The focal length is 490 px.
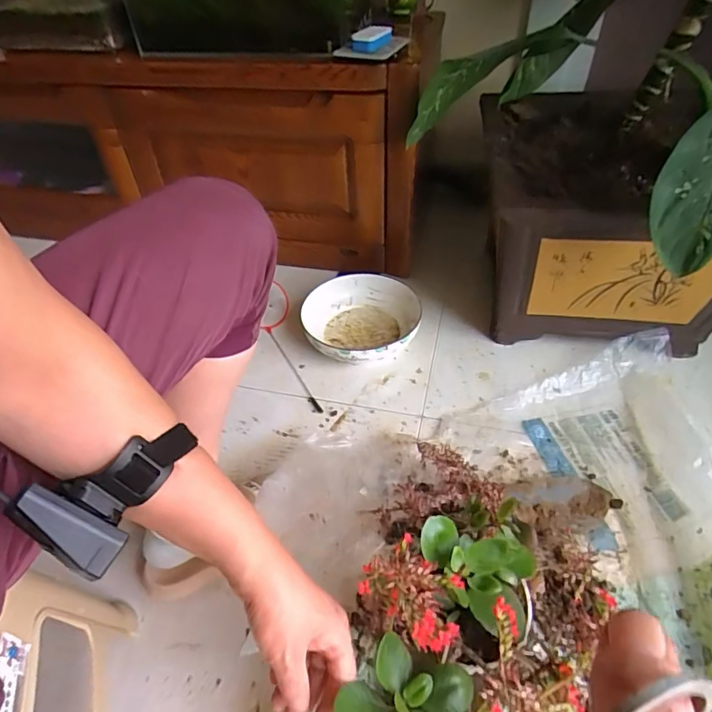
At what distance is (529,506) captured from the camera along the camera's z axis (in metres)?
0.688

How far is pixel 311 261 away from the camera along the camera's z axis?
3.680 feet

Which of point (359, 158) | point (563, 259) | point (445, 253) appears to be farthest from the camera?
point (445, 253)

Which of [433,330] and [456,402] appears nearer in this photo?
[456,402]

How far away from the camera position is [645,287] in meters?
0.779

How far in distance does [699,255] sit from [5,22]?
1315 millimetres

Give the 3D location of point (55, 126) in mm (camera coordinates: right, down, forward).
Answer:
(-649, -495, 1052)

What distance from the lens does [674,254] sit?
24.64 inches

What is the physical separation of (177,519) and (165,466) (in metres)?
0.041

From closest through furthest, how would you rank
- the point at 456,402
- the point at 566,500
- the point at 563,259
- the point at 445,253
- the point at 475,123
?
1. the point at 566,500
2. the point at 563,259
3. the point at 456,402
4. the point at 475,123
5. the point at 445,253

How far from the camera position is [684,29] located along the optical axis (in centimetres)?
70.2

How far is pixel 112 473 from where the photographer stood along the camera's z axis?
11.86 inches

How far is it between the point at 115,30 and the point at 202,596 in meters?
1.039

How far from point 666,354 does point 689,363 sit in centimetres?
4.4

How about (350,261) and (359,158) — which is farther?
(350,261)

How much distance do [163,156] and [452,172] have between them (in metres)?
0.698

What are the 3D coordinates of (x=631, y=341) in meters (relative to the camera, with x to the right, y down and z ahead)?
(0.471, -0.024, 0.858)

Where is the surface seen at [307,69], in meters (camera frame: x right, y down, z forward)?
(-0.084, -0.494, 0.856)

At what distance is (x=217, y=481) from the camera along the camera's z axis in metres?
0.353

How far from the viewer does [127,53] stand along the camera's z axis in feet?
3.123

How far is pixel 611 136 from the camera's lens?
32.94 inches

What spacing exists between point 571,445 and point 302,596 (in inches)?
21.57

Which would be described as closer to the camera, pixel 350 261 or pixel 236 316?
pixel 236 316
